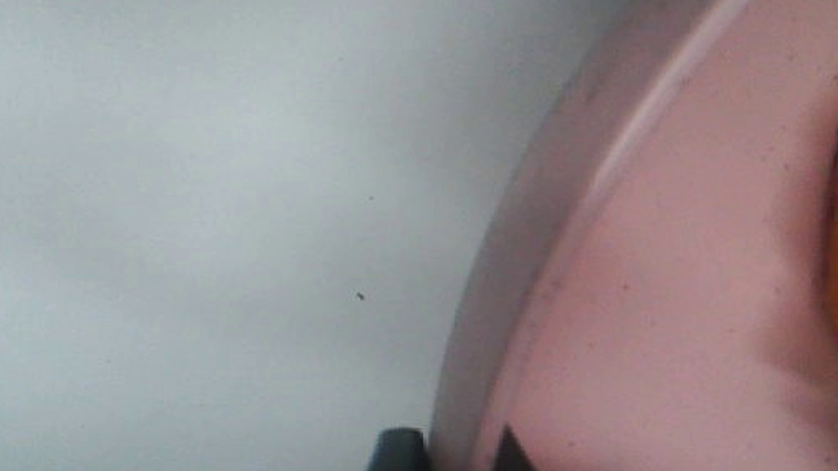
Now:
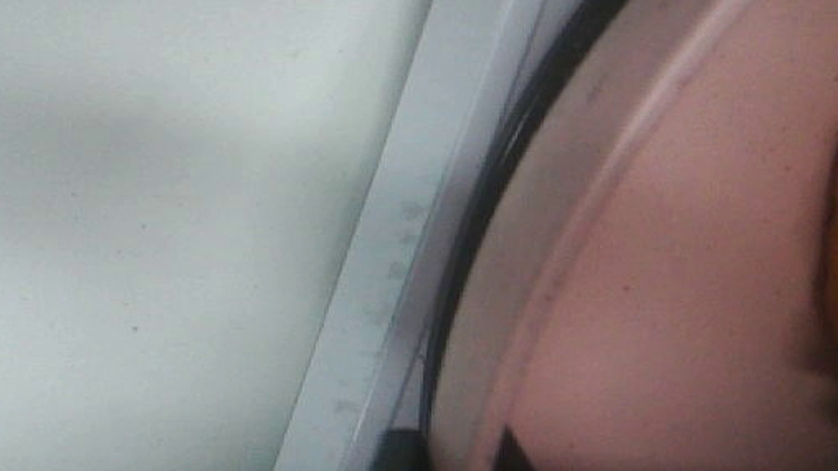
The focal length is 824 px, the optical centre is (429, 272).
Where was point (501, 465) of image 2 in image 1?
on the gripper
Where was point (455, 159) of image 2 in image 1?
out of view
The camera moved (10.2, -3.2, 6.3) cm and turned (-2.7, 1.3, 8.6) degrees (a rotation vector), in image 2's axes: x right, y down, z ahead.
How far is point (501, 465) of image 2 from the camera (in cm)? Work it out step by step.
Match in image 1: it moves with the camera, so can't triangulate
Depth ≈ 10.2 cm
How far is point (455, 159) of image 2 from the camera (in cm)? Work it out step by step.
Match in image 1: out of view, so can't triangulate
Depth ≈ 15.8 cm
